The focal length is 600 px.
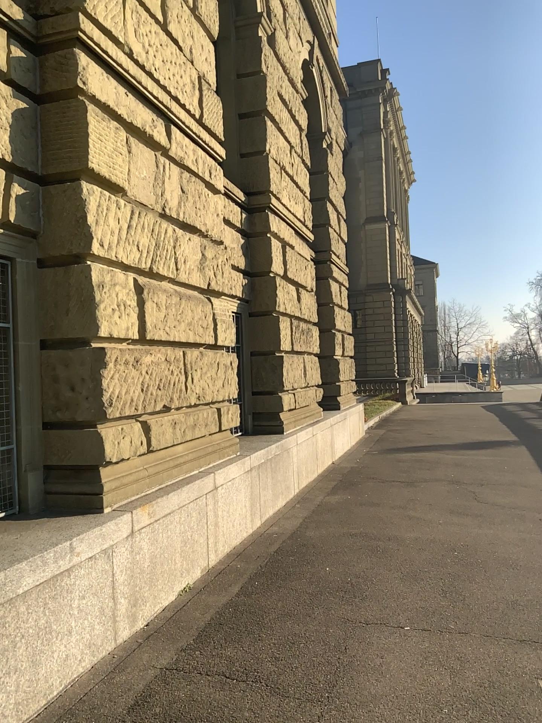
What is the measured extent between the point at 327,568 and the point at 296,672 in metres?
1.50

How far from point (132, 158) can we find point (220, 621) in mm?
3178

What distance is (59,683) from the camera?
2873 millimetres

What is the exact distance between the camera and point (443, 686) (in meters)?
2.91

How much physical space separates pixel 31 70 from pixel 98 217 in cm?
95

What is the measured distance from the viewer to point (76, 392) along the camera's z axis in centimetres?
369

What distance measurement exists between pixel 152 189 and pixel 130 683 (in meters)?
3.26

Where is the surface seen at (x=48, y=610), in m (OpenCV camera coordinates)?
(-1.04, 1.20, 2.81)

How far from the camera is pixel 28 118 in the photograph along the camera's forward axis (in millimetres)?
3641

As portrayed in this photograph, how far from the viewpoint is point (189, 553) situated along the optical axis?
4207 millimetres

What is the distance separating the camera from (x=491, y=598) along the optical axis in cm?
392

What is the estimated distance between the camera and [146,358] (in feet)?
13.6

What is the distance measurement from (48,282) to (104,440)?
1.02m

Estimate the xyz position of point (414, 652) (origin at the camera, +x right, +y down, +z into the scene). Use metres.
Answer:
(0.78, 1.61, 3.25)

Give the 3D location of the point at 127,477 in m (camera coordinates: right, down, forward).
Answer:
(-0.92, 0.80, 3.88)

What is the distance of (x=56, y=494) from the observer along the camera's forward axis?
3.67 metres

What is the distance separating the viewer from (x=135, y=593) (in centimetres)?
359

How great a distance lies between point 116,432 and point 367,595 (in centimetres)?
198
